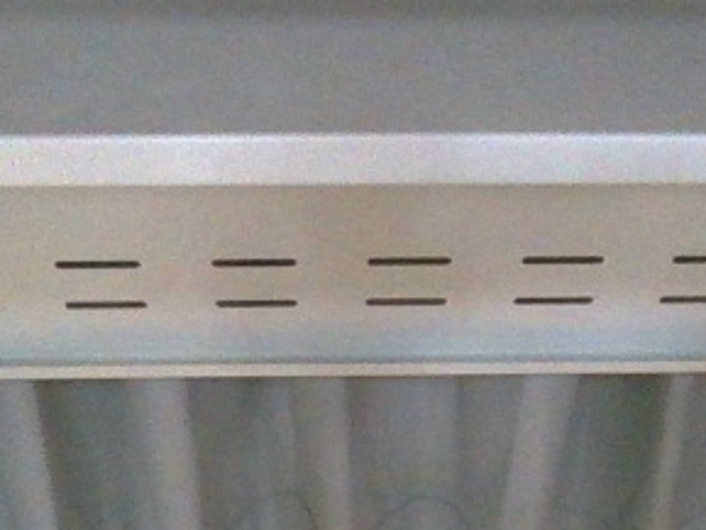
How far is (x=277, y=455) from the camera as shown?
0.719 meters

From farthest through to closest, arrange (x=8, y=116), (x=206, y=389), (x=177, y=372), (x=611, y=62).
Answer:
(x=206, y=389) > (x=177, y=372) > (x=611, y=62) > (x=8, y=116)

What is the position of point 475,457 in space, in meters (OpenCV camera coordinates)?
(0.090, 0.143, 0.714)

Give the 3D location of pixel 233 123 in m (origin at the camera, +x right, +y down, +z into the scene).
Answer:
(-0.048, -0.056, 0.399)

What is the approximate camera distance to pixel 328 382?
674mm

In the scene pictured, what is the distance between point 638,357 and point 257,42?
0.287 metres

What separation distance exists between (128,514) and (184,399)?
0.150 m

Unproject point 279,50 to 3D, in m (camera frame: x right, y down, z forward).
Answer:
(-0.034, -0.098, 0.466)

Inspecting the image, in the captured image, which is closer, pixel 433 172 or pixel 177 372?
pixel 433 172

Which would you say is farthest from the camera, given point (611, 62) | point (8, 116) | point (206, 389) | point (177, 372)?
point (206, 389)

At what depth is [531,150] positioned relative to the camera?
0.405 metres

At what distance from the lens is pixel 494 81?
44.4cm

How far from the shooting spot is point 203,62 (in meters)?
0.454

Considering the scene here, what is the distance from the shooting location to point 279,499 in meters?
0.737

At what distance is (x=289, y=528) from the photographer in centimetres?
75.0

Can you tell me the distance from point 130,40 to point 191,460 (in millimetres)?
315

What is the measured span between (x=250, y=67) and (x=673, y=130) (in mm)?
185

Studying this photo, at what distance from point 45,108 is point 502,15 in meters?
0.235

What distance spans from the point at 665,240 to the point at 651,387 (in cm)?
19.8

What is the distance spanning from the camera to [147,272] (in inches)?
20.57

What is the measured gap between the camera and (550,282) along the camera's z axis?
53.9cm

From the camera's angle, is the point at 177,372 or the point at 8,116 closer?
the point at 8,116
